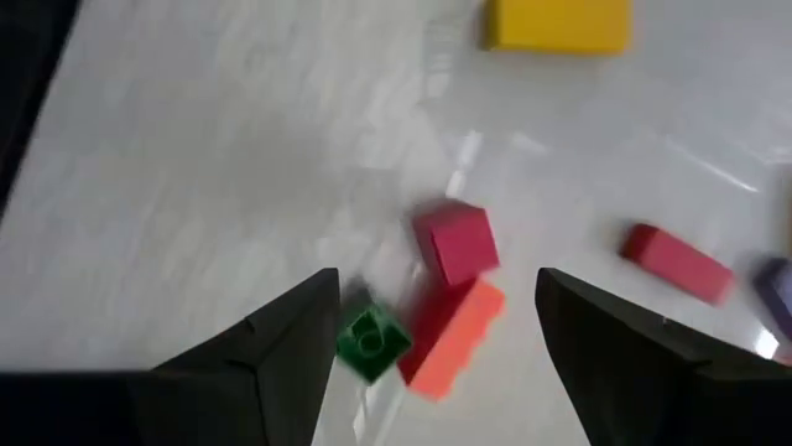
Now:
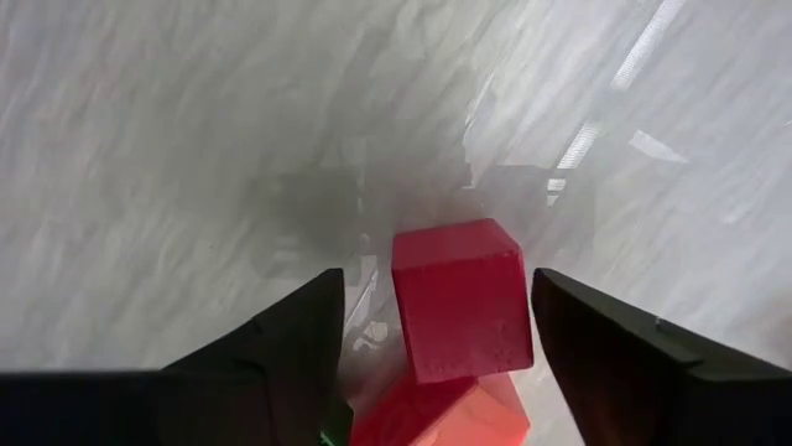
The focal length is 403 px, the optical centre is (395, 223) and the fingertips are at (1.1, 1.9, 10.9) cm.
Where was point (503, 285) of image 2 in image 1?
[483, 235]
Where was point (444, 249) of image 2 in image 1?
[453, 222]
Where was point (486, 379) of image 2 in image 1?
[481, 276]
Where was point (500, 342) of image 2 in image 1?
[485, 258]
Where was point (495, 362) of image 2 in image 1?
[484, 268]
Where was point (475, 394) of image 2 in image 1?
[478, 285]
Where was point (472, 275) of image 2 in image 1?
[469, 230]
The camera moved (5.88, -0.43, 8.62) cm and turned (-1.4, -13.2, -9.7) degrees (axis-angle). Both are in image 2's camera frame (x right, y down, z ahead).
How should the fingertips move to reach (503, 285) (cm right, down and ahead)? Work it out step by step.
Match in image 1: (483, 235)
Lens distortion: small
With the camera's turn undone = (483, 235) rotated by (1.4, 13.2, 9.7) degrees = (584, 250)
Shift in x = 584 - 503 = 81 px
Pixels from centre = 584 - 395 = 189 px
Depth = (focal length × move right - pixels from centre × move ahead) / shift = (403 × 5.88 - 189 × 8.62) / 81 = (2369.64 - 1629.18) / 81 = 740.46 / 81 = 9.1 cm
Right of the camera = (x - centre x) × depth / focal length = (503 - 395) × 9.1 / 403 = 2.4 cm
Down from the camera = (y - centre y) × depth / focal length = (285 - 223) × 9.1 / 403 = 1.4 cm
From the fingertips = (right, down, depth) - fingertips = (2.4, 1.4, 9.1) - (1.1, 1.9, 10.9) = (1.3, -0.5, -1.8) cm
Between the fingers? maybe
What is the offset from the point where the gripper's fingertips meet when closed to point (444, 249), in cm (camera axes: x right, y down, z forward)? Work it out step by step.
Match in image 1: (453, 222)
Lens distortion: small
With the camera's turn undone = (453, 222) rotated by (1.4, 13.2, 9.7) degrees = (553, 230)
Shift in x = 553 - 444 = 109 px
Pixels from centre = 553 - 395 = 158 px
Depth = (focal length × move right - pixels from centre × move ahead) / shift = (403 × 5.88 - 158 × 8.62) / 109 = (2369.64 - 1361.96) / 109 = 1007.68 / 109 = 9.2 cm
Right of the camera = (x - centre x) × depth / focal length = (444 - 395) × 9.2 / 403 = 1.1 cm
Down from the camera = (y - centre y) × depth / focal length = (249 - 223) × 9.2 / 403 = 0.6 cm
From the fingertips = (right, down, depth) - fingertips = (1.1, 0.6, 9.2) - (1.1, 1.9, 10.9) = (0.0, -1.3, -1.7) cm
Between the fingers? maybe
